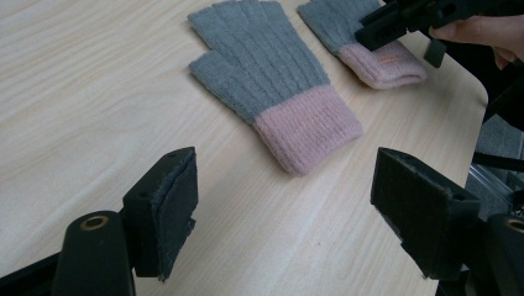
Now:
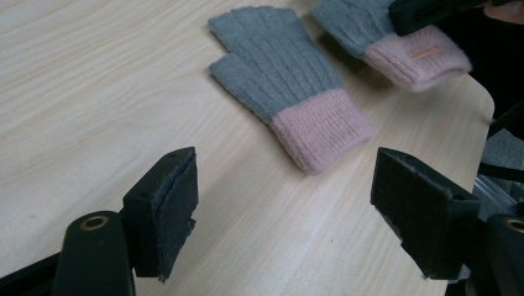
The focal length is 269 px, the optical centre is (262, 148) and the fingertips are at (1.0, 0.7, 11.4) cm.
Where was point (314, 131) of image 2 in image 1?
[299, 130]
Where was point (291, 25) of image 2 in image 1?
[276, 19]
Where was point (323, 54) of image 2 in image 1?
[309, 49]
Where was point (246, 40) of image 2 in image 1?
[228, 36]
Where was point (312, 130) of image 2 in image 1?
[297, 129]
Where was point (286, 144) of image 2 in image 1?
[270, 146]
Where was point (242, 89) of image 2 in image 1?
[224, 88]
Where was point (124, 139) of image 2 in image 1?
[98, 145]
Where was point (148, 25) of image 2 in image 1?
[124, 22]
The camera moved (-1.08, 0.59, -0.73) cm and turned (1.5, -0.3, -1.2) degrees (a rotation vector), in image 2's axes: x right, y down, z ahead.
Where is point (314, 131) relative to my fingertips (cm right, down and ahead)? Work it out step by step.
Same point in image 1: (299, 130)
Lens distortion: small
Without the rotation = (299, 130) rotated by (-1.5, 0.3, 1.2) degrees = (301, 138)
Shift in x = 301 − 314 = -13 px
Pixels from centre = 301 − 262 = 39 px
Depth = (focal length × move right − pixels from centre × move ahead) / shift = (269 × (-1.08) − 39 × (-0.73)) / (-13) = (-290.52 − (-28.47)) / (-13) = -262.05 / (-13) = 20.2 cm
Right of the camera = (x − centre x) × depth / focal length = (314 − 262) × 20.2 / 269 = 3.9 cm
Down from the camera = (y − centre y) × depth / focal length = (131 − 148) × 20.2 / 269 = -1.3 cm
Offset = (right, down, depth) − fingertips = (3.9, -1.3, 20.2) − (1.0, 0.7, 11.4) = (2.9, -2.0, 8.8) cm
Between the fingers? no
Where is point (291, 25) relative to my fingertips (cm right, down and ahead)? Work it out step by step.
Same point in image 1: (276, 19)
Lens distortion: small
Without the rotation = (276, 19) rotated by (-1.5, 0.3, 1.2) degrees = (280, 28)
Shift in x = 280 − 291 = -11 px
Pixels from centre = 280 − 262 = 18 px
Depth = (focal length × move right − pixels from centre × move ahead) / shift = (269 × (-1.08) − 18 × (-0.73)) / (-11) = (-290.52 − (-13.14)) / (-11) = -277.38 / (-11) = 25.2 cm
Right of the camera = (x − centre x) × depth / focal length = (291 − 262) × 25.2 / 269 = 2.7 cm
Down from the camera = (y − centre y) × depth / focal length = (25 − 148) × 25.2 / 269 = -11.5 cm
Offset = (right, down, depth) − fingertips = (2.7, -11.5, 25.2) − (1.0, 0.7, 11.4) = (1.7, -12.2, 13.8) cm
Between the fingers? no
